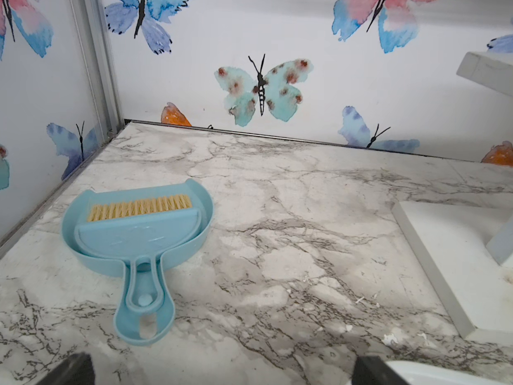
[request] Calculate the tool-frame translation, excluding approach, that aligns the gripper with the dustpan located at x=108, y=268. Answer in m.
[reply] Left by 0.094 metres; down by 0.056 metres.
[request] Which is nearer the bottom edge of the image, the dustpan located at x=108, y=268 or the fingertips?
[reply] The fingertips.
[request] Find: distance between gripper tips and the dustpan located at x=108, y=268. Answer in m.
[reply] 0.165 metres.
